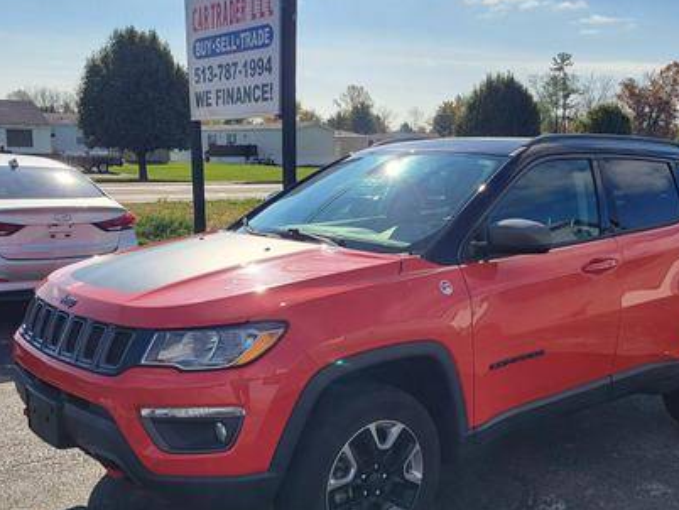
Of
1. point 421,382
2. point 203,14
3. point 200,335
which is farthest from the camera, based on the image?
point 203,14

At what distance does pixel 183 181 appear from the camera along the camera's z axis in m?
38.6

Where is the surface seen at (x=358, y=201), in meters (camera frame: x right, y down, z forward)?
(0.10, -0.27, 4.09)

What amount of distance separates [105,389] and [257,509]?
0.70 metres

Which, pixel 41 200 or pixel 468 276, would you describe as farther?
pixel 41 200

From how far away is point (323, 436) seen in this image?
2.92 metres

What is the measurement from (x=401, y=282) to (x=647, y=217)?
193 centimetres

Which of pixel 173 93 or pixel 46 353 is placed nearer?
pixel 46 353

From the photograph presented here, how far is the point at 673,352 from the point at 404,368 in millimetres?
2001

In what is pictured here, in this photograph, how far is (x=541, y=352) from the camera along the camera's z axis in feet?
11.9

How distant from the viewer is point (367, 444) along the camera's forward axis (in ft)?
10.2

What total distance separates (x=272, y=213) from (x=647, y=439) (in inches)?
102

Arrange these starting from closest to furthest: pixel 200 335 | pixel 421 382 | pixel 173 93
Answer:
pixel 200 335 < pixel 421 382 < pixel 173 93

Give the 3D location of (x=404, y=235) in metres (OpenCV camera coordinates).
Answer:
(0.29, -0.09, 3.54)

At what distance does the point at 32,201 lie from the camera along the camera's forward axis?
715 cm

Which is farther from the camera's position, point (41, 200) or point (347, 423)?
point (41, 200)

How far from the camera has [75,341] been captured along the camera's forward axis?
315 centimetres

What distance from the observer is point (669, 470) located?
13.8 ft

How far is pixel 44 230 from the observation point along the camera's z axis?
690cm

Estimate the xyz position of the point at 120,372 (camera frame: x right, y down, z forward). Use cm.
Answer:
(-78, 42, 286)

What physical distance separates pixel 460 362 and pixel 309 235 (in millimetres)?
998

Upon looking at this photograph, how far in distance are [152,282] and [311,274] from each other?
64cm

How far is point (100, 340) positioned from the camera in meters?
3.02
